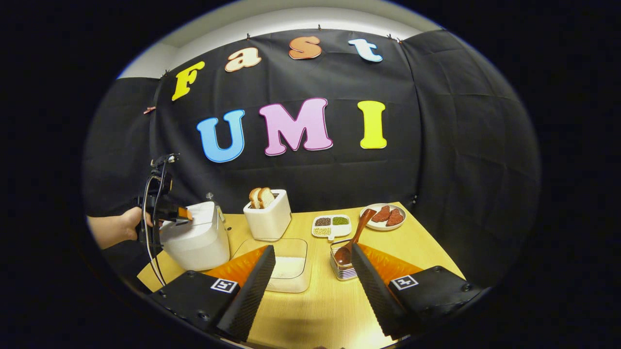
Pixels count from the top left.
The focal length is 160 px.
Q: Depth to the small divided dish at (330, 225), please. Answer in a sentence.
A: The small divided dish at (330, 225) has a depth from the camera of 61.7 centimetres.
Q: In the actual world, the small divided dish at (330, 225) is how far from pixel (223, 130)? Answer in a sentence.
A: In the real scene, the small divided dish at (330, 225) and pixel (223, 130) are separated by 78.7 centimetres, point to point.
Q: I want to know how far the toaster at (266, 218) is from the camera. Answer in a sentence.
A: The photo places the toaster at (266, 218) at a depth of 52.7 centimetres.
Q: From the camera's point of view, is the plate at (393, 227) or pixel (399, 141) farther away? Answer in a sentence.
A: In terms of distance to the camera, between pixel (399, 141) and the plate at (393, 227) the larger belongs to pixel (399, 141).
